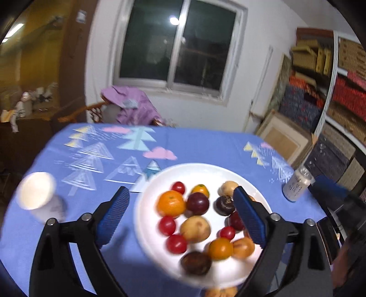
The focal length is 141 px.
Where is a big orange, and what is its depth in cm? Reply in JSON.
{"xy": [171, 204], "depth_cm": 20.2}
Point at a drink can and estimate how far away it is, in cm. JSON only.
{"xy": [296, 186], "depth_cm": 27.4}
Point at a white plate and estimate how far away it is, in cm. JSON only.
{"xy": [201, 170], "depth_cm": 30.7}
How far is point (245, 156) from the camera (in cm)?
44.5
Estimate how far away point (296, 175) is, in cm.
28.1
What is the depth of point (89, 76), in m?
0.931
